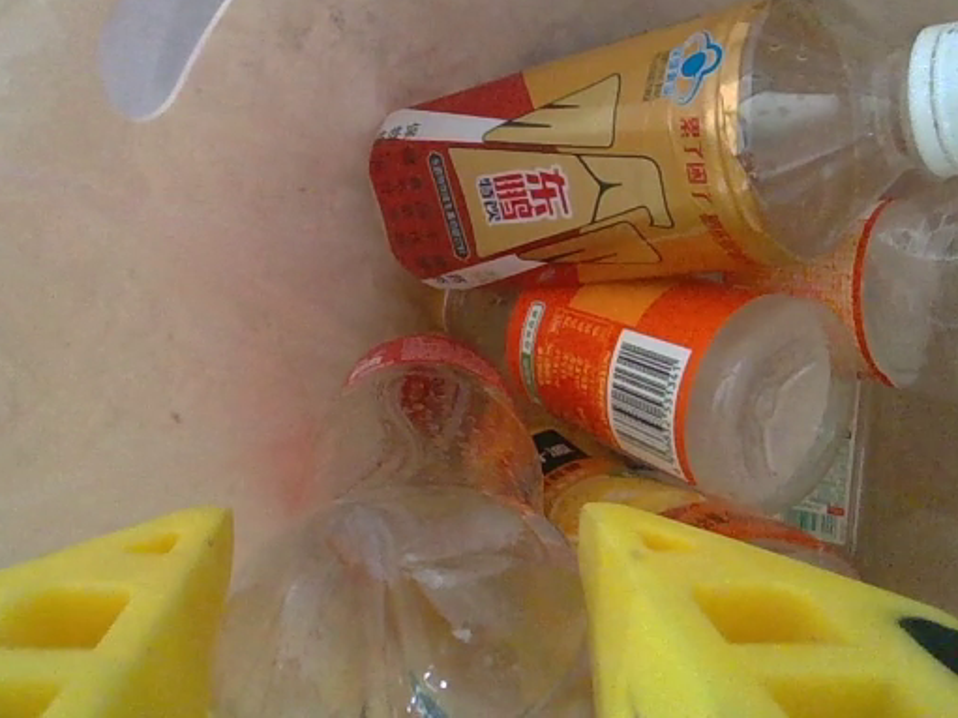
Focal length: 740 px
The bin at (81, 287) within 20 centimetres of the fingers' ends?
Yes.
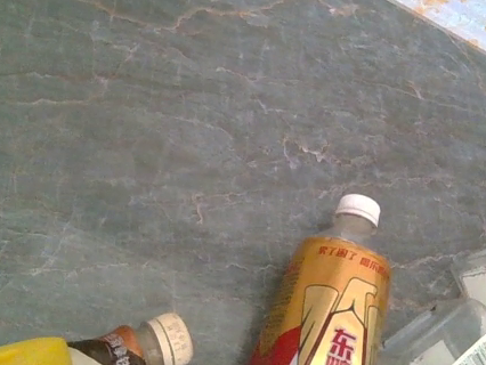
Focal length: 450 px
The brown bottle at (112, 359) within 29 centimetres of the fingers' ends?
Yes.
